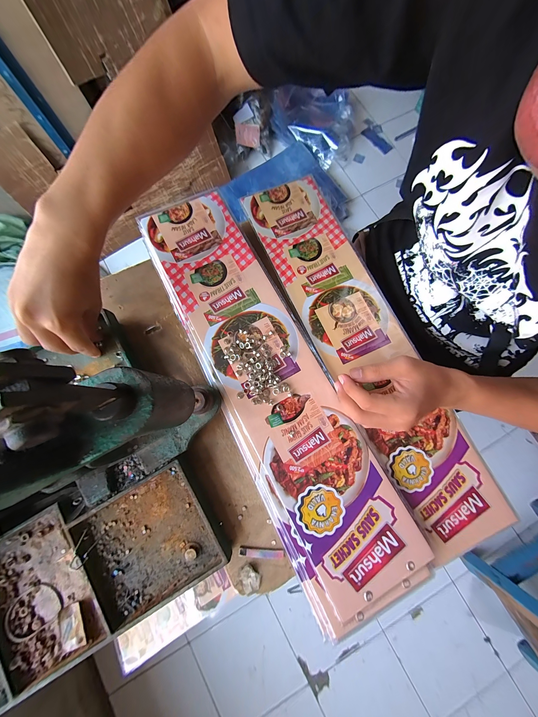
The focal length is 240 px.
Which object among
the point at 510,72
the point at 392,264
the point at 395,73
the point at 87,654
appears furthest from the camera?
the point at 392,264

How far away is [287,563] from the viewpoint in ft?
0.948

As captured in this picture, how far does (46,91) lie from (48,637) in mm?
1339

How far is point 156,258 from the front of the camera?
1.120 feet

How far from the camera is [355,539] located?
275mm

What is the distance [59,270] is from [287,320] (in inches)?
9.95

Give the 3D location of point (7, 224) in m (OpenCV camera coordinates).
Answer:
(-1.008, -0.517, 0.912)

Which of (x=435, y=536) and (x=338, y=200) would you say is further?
(x=338, y=200)

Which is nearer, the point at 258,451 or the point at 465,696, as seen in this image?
the point at 258,451

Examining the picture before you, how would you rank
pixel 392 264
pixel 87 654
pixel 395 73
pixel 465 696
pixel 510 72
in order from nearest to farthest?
pixel 510 72
pixel 395 73
pixel 87 654
pixel 392 264
pixel 465 696

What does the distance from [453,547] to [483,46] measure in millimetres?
459

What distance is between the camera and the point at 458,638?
0.925 metres

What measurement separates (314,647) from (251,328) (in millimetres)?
1335

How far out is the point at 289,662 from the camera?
0.930 m

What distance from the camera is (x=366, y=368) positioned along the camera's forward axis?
0.902 feet

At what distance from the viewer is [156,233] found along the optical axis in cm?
35.1

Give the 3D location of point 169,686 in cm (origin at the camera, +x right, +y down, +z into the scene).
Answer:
(-37.6, 124.2, 89.6)

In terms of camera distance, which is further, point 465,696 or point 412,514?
point 465,696

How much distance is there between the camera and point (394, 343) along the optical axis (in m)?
0.467

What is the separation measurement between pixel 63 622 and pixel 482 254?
627 mm

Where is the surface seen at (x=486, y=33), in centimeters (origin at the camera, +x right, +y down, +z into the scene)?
(14.0, -20.9, 15.2)

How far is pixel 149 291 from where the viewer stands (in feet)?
1.189

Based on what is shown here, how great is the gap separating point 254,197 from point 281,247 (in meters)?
0.102
